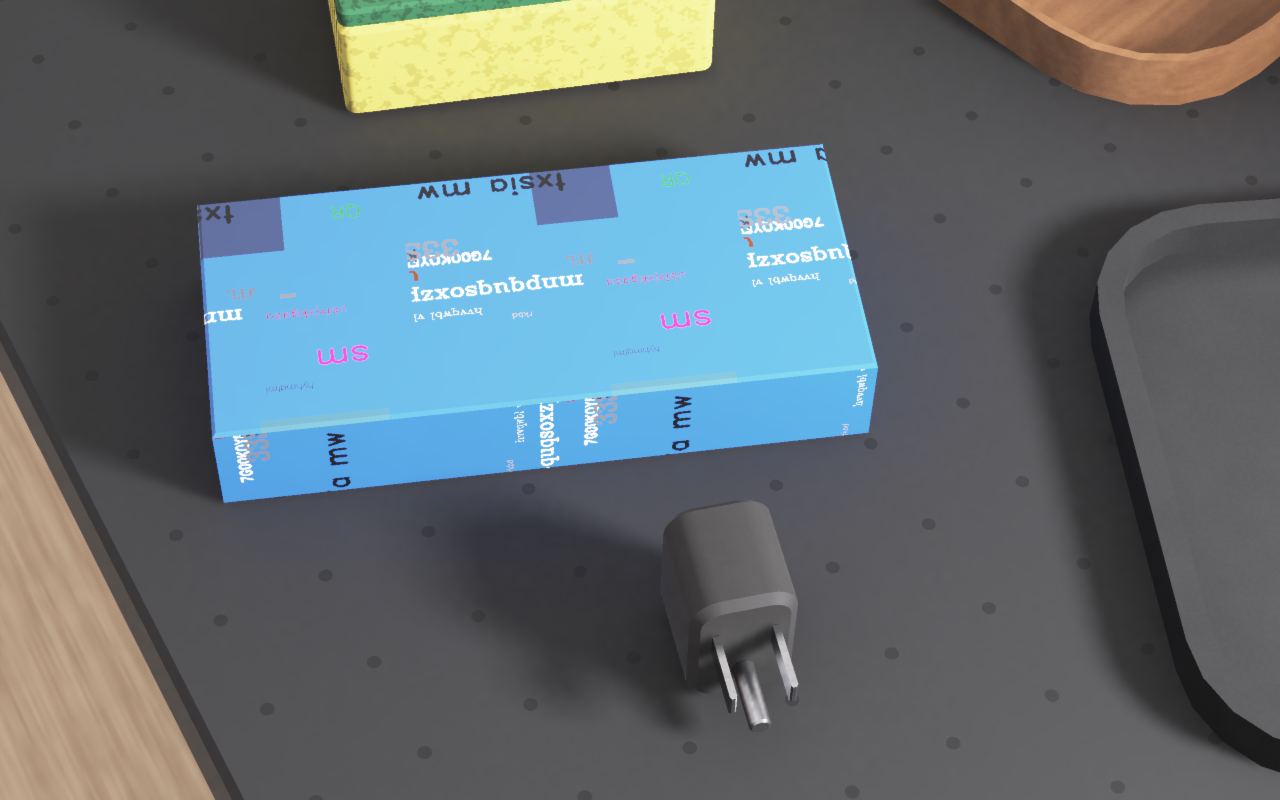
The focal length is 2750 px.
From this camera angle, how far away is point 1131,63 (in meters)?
0.673

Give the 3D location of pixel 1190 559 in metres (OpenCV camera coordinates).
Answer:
(0.118, 0.034, 0.589)

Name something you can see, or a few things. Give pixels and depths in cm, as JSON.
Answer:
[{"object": "charger", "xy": [730, 603], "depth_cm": 55.4}]

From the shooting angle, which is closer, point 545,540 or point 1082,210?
point 545,540

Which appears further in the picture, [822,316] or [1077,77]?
[1077,77]

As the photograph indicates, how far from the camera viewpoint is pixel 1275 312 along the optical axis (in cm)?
64.2

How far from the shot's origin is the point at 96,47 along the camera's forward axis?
2.260ft

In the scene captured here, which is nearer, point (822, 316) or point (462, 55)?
point (822, 316)

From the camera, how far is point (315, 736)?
573 millimetres

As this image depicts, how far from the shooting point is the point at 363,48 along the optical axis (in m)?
0.657

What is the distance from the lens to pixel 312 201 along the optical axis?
626 millimetres

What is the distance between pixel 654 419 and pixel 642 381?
12mm

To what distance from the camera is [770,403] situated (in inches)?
23.89

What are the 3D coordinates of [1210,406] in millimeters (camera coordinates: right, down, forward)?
(130, 1, 625)

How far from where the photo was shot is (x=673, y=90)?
68.4 cm

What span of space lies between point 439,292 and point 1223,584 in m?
0.183

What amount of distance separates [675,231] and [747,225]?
0.017 metres

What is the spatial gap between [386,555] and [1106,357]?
0.169 meters
